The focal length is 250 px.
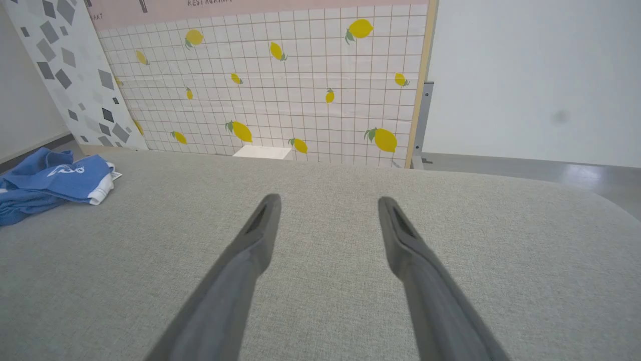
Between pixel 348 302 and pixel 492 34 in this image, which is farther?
pixel 492 34

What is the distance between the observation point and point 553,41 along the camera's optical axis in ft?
2.501

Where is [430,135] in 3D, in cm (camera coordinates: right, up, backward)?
(45.1, 18.1, -102.4)

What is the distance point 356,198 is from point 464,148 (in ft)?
2.860

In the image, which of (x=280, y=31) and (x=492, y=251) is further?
(x=280, y=31)

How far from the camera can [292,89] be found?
888 mm

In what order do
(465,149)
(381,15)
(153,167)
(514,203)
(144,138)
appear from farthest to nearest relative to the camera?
(144,138) → (465,149) → (381,15) → (153,167) → (514,203)

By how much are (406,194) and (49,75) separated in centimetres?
171.3

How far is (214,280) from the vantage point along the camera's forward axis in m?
0.069

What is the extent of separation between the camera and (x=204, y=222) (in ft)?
1.051

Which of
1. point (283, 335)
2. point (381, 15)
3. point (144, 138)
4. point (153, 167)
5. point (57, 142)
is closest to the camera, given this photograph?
point (283, 335)

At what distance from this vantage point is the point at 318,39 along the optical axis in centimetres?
78.0

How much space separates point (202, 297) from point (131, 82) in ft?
4.364

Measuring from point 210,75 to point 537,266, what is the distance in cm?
105.8

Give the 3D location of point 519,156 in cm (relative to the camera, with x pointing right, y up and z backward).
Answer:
(79.5, 9.1, -98.1)

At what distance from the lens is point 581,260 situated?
255 mm

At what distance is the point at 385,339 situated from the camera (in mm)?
198

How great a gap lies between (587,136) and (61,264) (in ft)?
4.736

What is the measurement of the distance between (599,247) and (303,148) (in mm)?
856

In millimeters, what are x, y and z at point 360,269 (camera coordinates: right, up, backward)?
(40, -92, -253)

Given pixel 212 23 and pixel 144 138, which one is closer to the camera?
pixel 212 23

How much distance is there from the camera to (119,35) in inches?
36.68

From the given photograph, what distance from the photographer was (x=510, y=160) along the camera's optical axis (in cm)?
100.0
